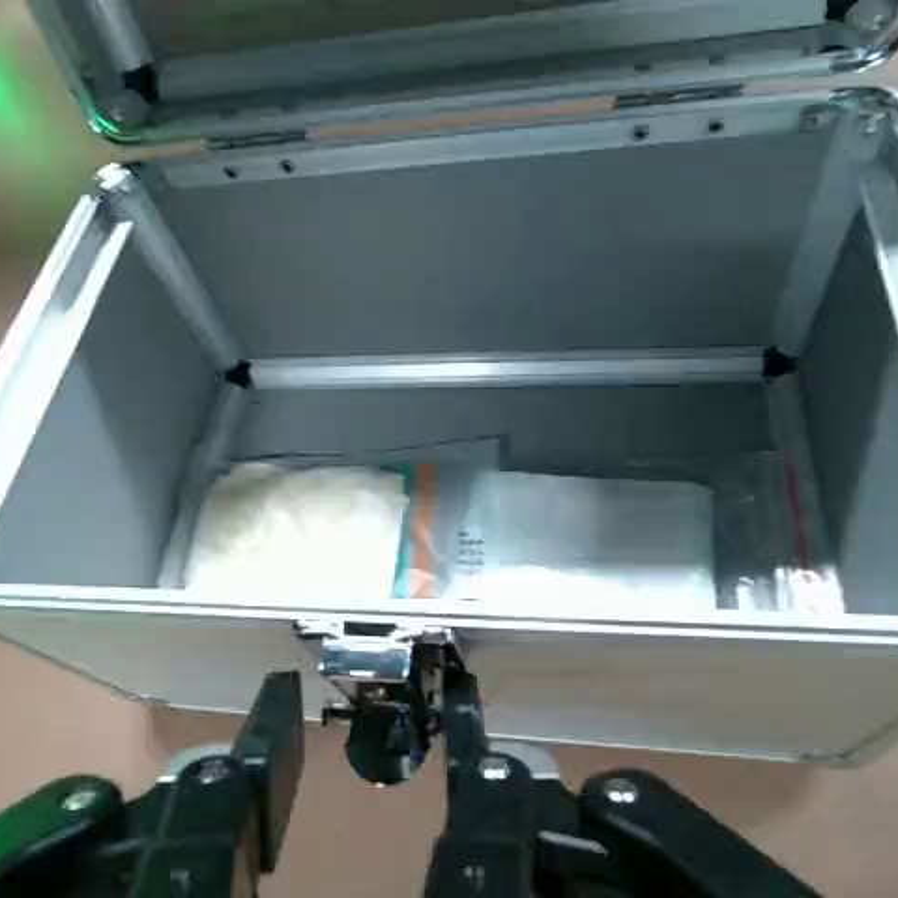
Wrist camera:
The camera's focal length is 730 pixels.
Q1. Estimate the left/right move needed to align the gripper with the kit located at column 466, row 260. Answer in a sentence.
A1. To line the gripper up with the kit located at column 466, row 260, it needs to move 2.8 cm to the right.

Q2. In the direction the gripper is pointing, how far off is the kit located at column 466, row 260? Answer in a sentence.
A2. The along-axis distance from the fingertips to the kit located at column 466, row 260 works out to 12.3 cm.

